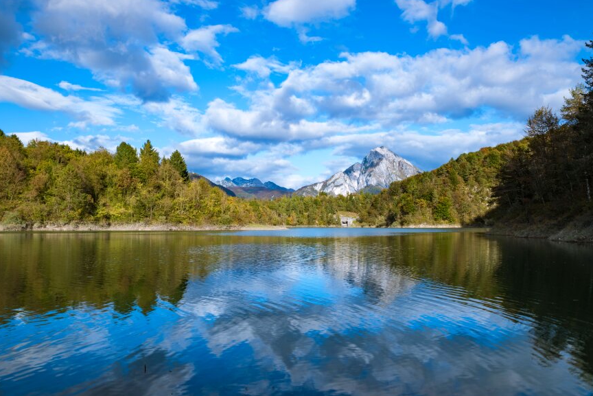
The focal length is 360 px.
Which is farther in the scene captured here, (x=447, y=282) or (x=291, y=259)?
(x=291, y=259)

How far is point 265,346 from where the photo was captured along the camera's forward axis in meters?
10.8

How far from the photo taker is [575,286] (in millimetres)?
18438

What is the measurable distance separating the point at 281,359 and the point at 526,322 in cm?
908

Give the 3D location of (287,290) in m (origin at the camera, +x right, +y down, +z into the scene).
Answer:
(-0.44, 4.84, 19.06)

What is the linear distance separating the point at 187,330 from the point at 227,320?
5.65ft

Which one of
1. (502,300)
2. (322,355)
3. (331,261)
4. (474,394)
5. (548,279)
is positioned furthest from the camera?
(331,261)

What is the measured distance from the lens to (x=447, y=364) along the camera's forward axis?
9.29 metres

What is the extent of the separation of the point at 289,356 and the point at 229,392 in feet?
8.28

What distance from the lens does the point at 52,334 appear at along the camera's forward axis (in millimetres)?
11720

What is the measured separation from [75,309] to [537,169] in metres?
71.2

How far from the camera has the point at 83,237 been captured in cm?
6435

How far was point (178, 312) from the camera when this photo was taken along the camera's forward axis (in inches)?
571

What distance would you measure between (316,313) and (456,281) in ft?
35.1

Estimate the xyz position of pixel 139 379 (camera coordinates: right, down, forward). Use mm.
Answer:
(-3585, 4150, 8443)

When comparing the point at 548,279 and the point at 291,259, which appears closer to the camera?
the point at 548,279

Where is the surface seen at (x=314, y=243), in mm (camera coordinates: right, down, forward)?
(2771, 6973, 55068)

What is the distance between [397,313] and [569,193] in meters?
60.3

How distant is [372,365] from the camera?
30.3 feet

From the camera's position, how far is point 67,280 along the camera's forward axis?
2091cm

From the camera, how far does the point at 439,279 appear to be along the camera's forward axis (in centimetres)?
2187

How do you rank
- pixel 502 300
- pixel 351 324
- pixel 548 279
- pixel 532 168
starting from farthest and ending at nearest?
pixel 532 168
pixel 548 279
pixel 502 300
pixel 351 324

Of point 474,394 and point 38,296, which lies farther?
point 38,296
